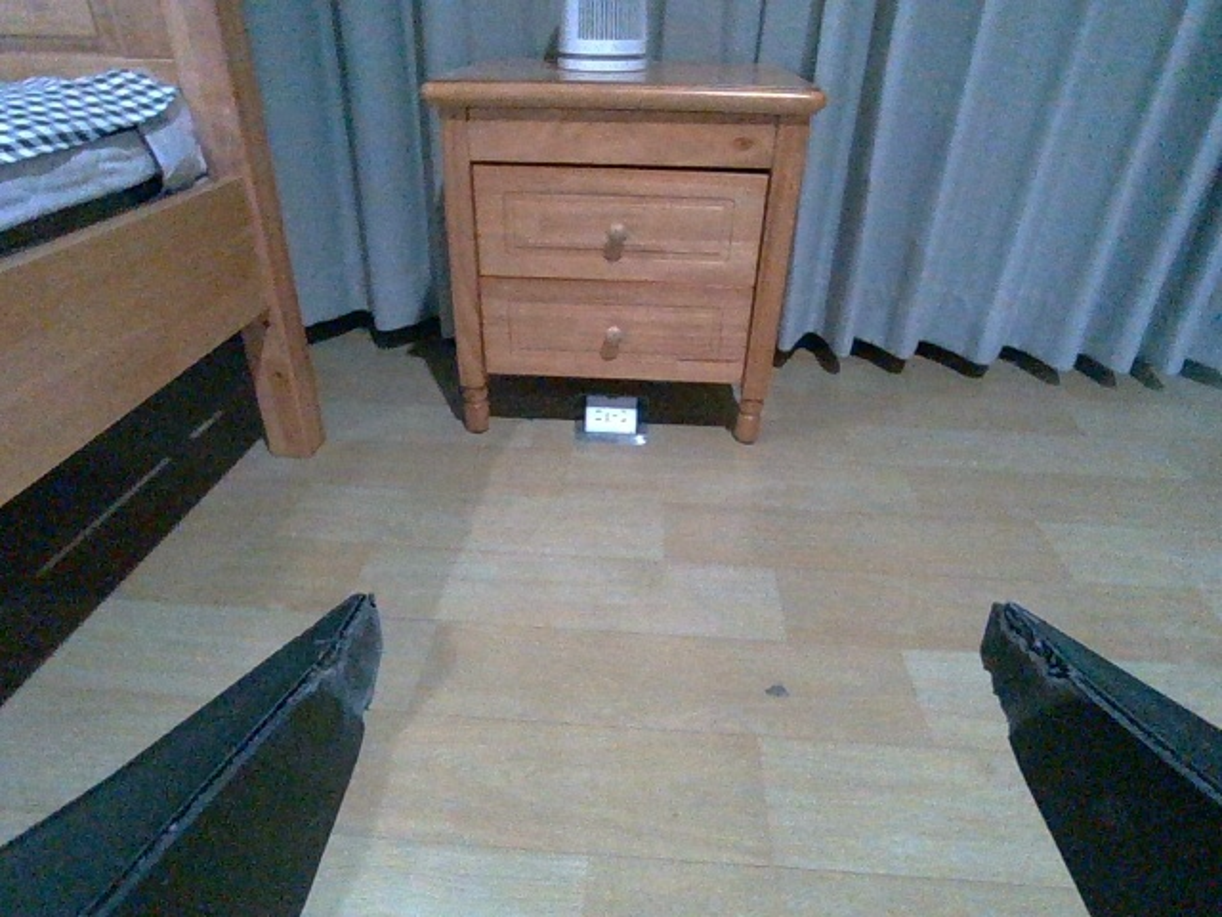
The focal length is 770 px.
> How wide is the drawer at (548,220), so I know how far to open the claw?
5.5 in.
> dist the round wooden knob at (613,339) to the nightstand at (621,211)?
6.8 in.
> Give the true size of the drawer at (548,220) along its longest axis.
14.5 in.
